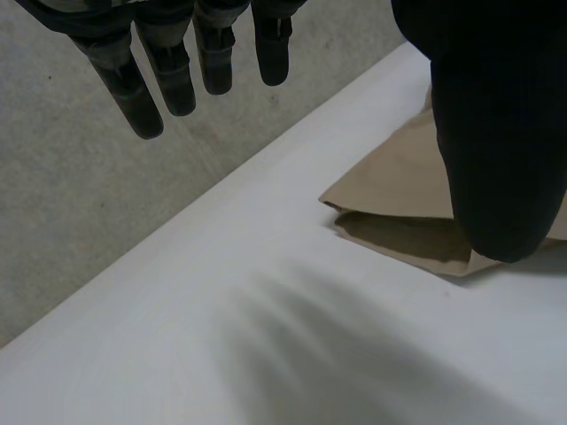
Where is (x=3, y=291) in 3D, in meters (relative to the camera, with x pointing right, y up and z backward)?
(-0.484, -0.132, -0.596)

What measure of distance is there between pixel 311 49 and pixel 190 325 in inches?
28.02

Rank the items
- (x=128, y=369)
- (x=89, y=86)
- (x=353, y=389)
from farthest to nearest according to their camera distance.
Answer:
(x=89, y=86), (x=128, y=369), (x=353, y=389)

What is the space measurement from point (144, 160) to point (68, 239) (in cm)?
20.0

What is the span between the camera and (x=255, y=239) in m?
0.425

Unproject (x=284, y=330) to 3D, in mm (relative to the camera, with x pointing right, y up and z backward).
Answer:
(0, -91, -274)

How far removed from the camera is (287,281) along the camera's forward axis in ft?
1.066

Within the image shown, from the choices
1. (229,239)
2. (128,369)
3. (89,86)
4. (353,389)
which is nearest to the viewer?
(353,389)

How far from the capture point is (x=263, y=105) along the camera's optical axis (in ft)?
2.561

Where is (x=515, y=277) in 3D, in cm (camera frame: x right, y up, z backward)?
(14.8, -4.0, -22.1)

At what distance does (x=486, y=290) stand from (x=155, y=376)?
271mm

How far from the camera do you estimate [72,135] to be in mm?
614

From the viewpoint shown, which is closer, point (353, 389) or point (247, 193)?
point (353, 389)

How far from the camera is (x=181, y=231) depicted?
607 millimetres

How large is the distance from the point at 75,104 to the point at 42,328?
0.387m

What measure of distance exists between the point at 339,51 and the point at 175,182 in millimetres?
517

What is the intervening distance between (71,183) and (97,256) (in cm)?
14.2

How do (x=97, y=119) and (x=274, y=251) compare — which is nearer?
(x=274, y=251)

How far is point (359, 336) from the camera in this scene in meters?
0.237

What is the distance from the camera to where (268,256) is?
37.9cm

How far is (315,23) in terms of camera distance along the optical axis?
32.16 inches

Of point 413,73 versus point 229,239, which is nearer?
point 229,239

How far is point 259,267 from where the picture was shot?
1.207ft
